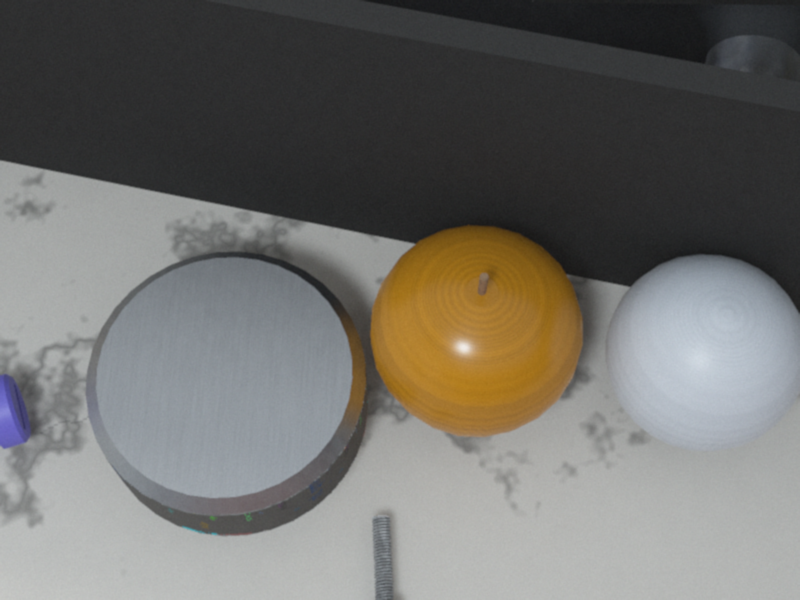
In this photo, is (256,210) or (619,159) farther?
(256,210)

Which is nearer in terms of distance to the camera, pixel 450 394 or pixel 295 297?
pixel 450 394

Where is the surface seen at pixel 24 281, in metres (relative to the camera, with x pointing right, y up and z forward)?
(-0.128, 0.006, 0.437)

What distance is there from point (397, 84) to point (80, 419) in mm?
156

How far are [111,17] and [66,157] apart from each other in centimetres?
9.8

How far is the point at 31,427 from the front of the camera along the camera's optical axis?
1.365ft

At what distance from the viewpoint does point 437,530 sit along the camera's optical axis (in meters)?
0.403

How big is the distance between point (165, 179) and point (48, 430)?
0.306ft

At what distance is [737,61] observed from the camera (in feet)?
1.316

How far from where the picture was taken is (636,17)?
1.564 ft

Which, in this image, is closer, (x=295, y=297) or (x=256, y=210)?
(x=295, y=297)

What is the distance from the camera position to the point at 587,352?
1.400ft

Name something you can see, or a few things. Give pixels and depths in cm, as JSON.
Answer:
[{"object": "bolt", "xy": [382, 557], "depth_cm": 39.3}]

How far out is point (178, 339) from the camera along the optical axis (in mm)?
391

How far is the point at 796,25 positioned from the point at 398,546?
20.7 cm

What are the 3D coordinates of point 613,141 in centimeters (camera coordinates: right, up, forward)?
(5.9, 4.4, 35.6)

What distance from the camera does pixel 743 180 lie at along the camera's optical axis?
1.179ft

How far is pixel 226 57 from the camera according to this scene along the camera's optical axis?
360 millimetres
